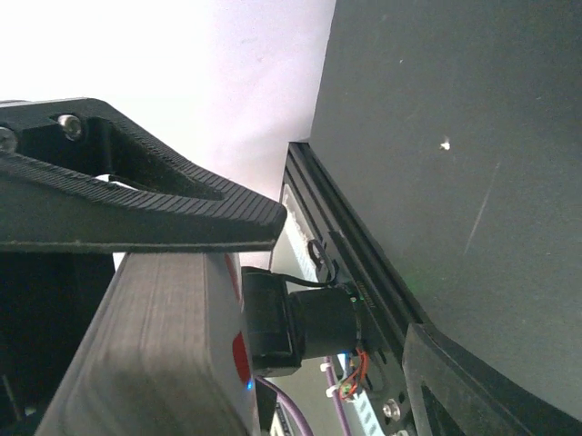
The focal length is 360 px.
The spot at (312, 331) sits 306 mm from the camera.
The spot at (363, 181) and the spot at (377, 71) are 100 mm apart.
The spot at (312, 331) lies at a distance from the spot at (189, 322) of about 267 mm.
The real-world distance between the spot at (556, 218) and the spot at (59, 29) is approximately 518 mm.
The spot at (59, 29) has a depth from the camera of 415 mm.
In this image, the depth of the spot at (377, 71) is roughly 314 mm.
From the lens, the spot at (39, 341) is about 108 mm away.
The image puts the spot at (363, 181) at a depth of 345 mm.
